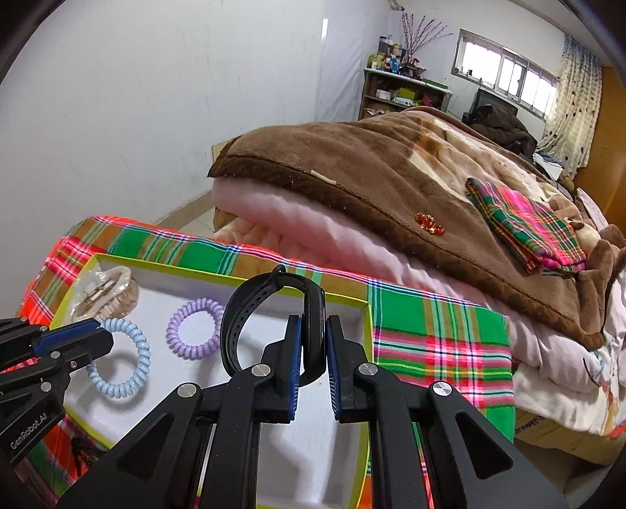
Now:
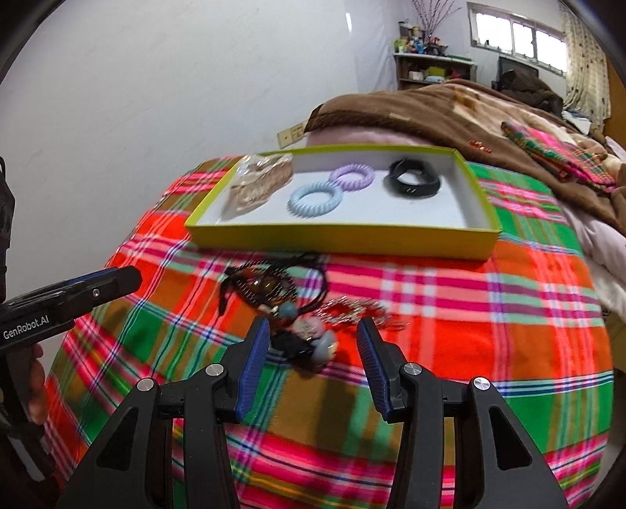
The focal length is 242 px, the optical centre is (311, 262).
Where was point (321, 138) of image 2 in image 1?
[222, 191]
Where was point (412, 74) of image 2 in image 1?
[379, 93]
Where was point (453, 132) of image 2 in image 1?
[398, 201]
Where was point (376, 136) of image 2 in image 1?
[285, 204]
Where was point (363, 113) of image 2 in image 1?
[276, 164]
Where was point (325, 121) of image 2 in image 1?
[230, 168]
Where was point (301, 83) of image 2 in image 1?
[250, 91]
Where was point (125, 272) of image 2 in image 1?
moved
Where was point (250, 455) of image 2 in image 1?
out of view
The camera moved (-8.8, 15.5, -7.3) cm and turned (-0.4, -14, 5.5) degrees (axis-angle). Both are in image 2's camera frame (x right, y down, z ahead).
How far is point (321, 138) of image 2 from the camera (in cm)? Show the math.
Same point in image 1: (222, 191)
Lens distortion: too large to triangulate
Depth ≈ 47.7 cm
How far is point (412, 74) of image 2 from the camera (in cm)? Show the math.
Same point in image 1: (379, 93)
Lens distortion: too large to triangulate
Depth ≈ 154.1 cm
